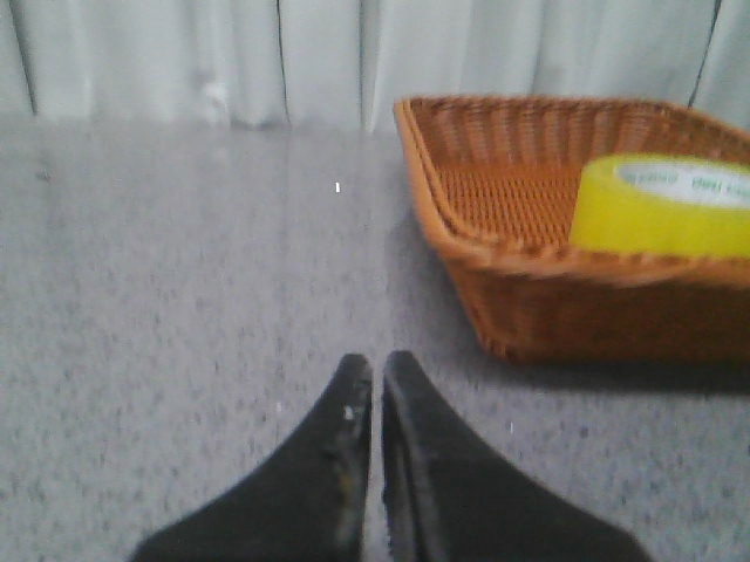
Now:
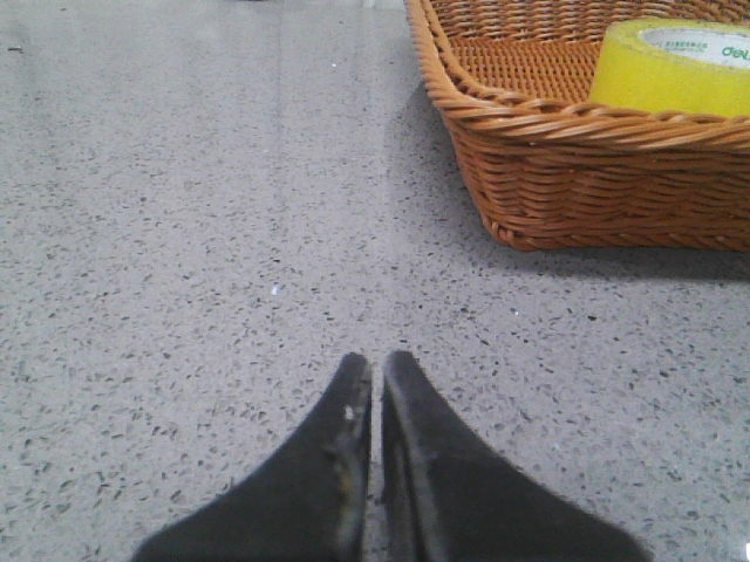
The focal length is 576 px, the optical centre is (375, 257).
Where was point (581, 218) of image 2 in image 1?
[568, 336]
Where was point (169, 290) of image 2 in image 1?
[180, 409]
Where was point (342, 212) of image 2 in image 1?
[345, 329]
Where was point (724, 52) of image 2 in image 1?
[694, 184]
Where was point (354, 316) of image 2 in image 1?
hidden
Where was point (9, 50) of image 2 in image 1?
[37, 178]
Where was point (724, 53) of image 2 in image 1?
[694, 185]
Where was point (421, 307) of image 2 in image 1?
hidden
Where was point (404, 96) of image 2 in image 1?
[402, 215]
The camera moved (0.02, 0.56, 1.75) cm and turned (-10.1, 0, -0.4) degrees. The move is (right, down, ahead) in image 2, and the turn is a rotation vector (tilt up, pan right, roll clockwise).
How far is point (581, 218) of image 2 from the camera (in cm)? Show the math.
Same point in image 1: (568, 336)
Lens distortion: small
Without the rotation = (568, 336) rotated by (10.1, 0, 0.4) degrees = (566, 235)
Disparity in y = 235 − 218 = 17 px
Pixels from centre = 235 − 257 = -22 px
Depth = (focal length × move down − pixels from centre × move ahead) / disparity = (576 × 0.56 − (-22) × 1.75) / 17 = (322.56 − (-38.5)) / 17 = 361.06 / 17 = 21.2 cm
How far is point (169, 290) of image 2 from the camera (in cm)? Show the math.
Same point in image 1: (180, 409)
Lens distortion: small
Without the rotation = (180, 409) rotated by (10.1, 0, 0.4) degrees = (185, 303)
Disparity in x = 185 − 169 = 16 px
Pixels from centre = 185 − 375 = -190 px
Depth = (focal length × move right − pixels from centre × move ahead) / disparity = (576 × 0.02 − (-190) × 1.75) / 16 = (11.52 − (-332.5)) / 16 = 344.02 / 16 = 21.5 cm
